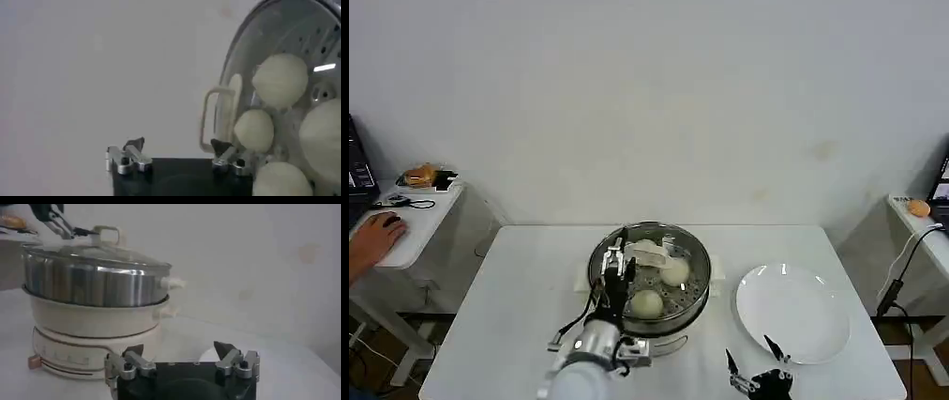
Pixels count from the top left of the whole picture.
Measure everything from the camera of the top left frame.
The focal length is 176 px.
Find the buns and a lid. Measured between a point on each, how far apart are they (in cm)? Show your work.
Buns: at (279, 79), depth ≈ 22.8 cm
Lid: at (298, 79), depth ≈ 22.1 cm
Difference in the image plane ≈ 1.9 cm
Depth difference = 22.8 - 22.1 = 0.7 cm
Distance = sqrt(difference in the image plane^2 + depth difference^2) = sqrt(1.9^2 + 0.7^2) = 2.0 cm
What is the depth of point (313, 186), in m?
0.21
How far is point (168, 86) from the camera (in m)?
0.58
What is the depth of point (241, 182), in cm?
11.4
